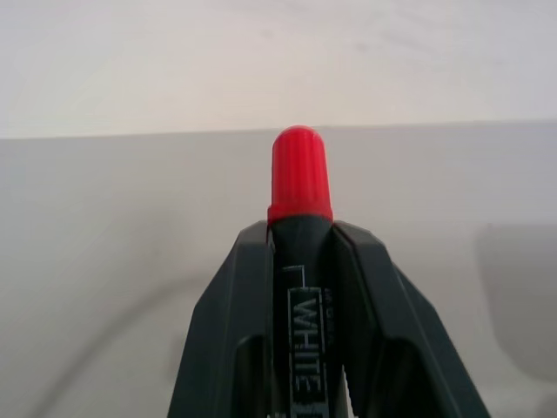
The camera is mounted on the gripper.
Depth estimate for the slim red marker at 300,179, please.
9 centimetres
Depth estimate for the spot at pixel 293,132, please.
10 centimetres
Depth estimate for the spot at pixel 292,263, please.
8 centimetres
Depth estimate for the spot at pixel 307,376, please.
7 centimetres
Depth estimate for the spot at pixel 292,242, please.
8 centimetres
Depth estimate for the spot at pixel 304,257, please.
8 centimetres
